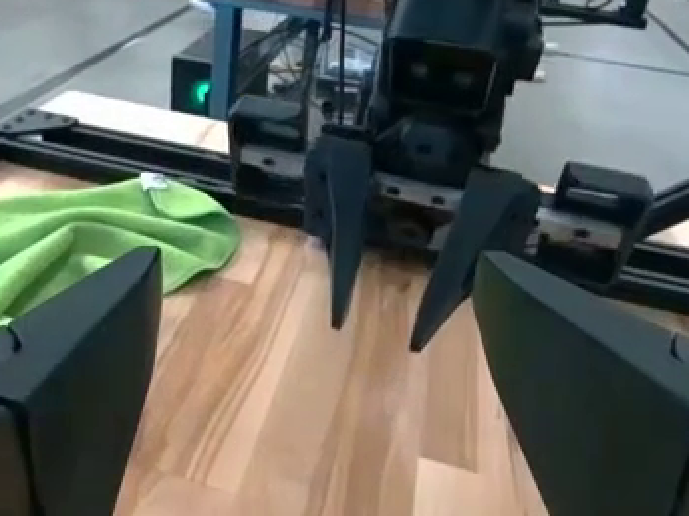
Query: Exercise: find the lateral displacement from the fingertips to the crumpled lime green microfiber towel seen at column 0, row 274.
Result: 7.3 inches left
Query: How far does the arm still need to advance before the fingertips are even with the crumpled lime green microfiber towel seen at column 0, row 274?
Result: Around 10.4 inches
